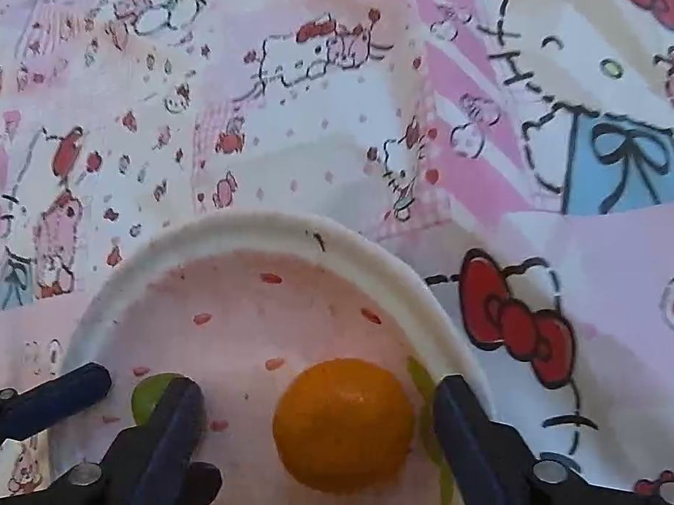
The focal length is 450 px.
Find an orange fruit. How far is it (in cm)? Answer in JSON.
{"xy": [345, 418], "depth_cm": 12.3}
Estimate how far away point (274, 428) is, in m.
0.14
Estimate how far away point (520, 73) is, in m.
0.14
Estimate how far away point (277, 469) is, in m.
0.16
